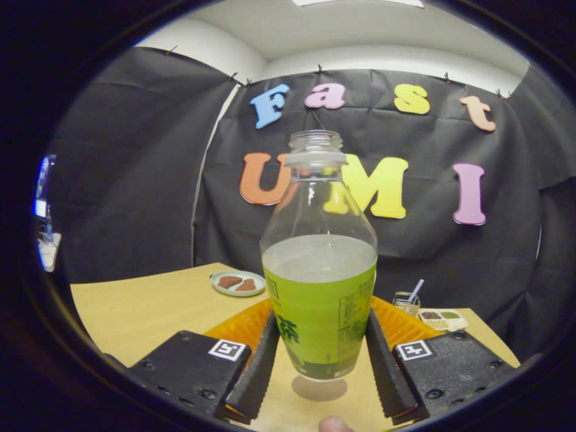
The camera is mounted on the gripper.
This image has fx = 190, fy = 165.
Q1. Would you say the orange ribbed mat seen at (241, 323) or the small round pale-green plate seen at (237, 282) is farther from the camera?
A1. the small round pale-green plate

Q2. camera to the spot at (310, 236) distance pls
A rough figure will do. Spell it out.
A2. nine centimetres

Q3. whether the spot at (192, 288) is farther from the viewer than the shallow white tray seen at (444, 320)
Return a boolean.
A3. true

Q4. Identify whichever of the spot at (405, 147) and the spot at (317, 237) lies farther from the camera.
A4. the spot at (405, 147)

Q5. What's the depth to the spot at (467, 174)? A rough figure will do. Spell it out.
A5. fifty-one centimetres

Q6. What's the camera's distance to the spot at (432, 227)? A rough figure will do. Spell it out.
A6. fifty-eight centimetres

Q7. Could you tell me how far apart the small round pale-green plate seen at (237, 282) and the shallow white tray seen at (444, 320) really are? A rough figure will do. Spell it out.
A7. seventy-four centimetres

